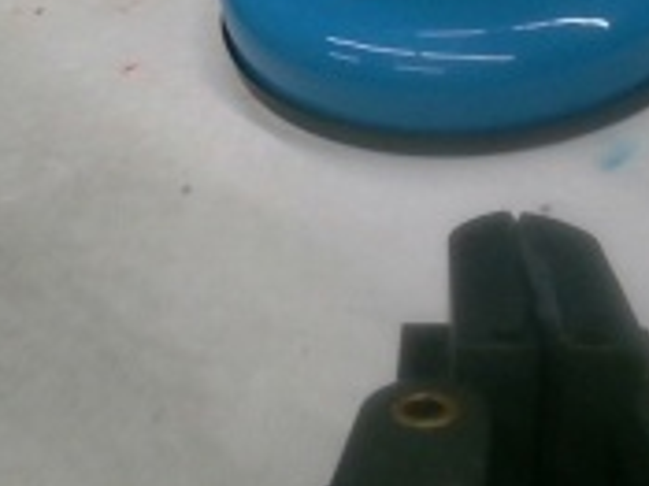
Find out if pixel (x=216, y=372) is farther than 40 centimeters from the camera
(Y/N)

N

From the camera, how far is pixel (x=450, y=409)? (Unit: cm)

I'd say 7.1 centimeters.

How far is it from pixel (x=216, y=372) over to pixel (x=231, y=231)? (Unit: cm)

My estimate is 3.8 centimeters.

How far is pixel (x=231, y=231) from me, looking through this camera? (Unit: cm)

About 18.7 centimeters.

